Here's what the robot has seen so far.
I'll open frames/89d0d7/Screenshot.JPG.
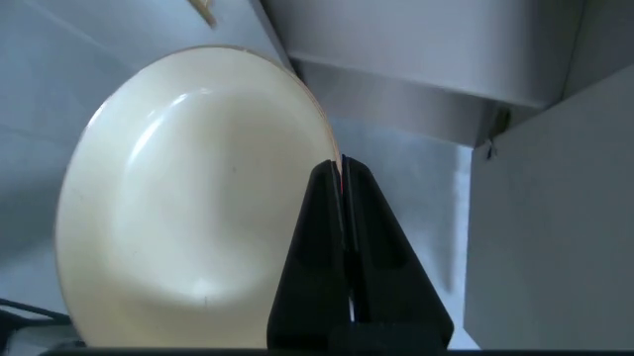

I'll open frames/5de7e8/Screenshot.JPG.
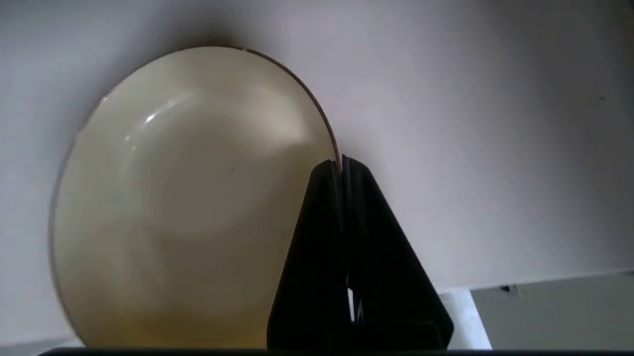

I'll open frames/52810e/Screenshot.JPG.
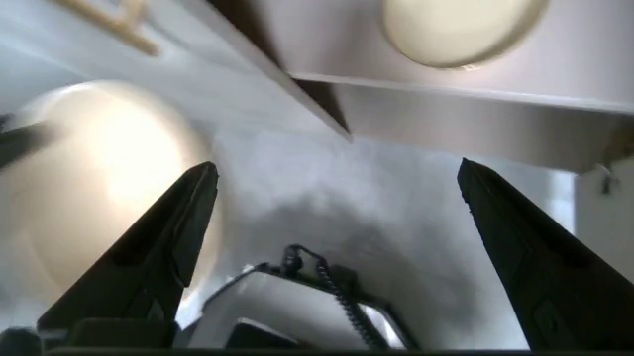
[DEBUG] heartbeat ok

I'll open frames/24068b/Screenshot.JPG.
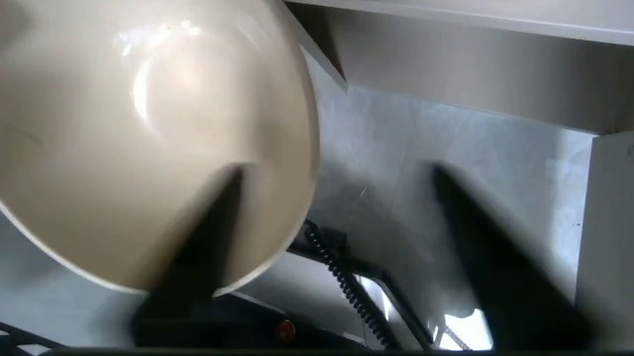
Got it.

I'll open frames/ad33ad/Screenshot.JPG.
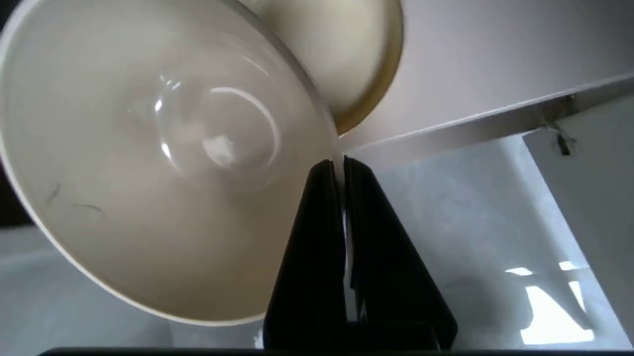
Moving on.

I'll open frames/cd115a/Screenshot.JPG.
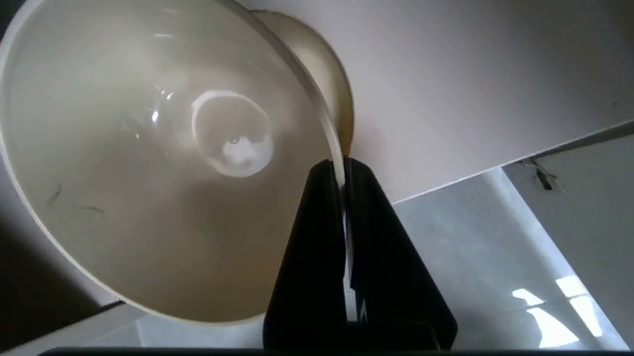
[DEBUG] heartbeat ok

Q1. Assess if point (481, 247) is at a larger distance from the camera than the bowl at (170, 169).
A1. Yes.

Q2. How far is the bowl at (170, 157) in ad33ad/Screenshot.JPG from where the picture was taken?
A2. The bowl at (170, 157) in ad33ad/Screenshot.JPG sits about 18.9 cm away.

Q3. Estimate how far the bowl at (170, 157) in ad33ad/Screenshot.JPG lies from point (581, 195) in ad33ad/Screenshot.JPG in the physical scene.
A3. They're about 47.8 cm apart.

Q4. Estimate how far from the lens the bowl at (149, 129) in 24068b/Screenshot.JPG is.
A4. Maybe 16.3 cm.

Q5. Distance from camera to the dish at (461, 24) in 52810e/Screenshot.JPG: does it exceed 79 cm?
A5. No.

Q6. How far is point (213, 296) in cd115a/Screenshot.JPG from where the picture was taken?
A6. It's roughly 17.3 cm from the lens.

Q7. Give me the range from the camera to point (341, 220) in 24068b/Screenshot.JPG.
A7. Roughly 76.3 cm from the viewpoint.

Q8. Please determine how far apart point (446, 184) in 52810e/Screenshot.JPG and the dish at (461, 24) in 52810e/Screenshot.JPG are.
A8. 45.4 cm

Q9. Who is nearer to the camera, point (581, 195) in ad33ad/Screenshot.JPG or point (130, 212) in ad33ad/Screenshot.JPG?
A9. Point (130, 212) in ad33ad/Screenshot.JPG is closer to the camera.

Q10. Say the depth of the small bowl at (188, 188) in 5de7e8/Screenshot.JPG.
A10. Its depth is about 17.7 cm.

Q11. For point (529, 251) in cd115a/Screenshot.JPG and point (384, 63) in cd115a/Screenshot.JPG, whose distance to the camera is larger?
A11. Point (529, 251) in cd115a/Screenshot.JPG, it's more distant.

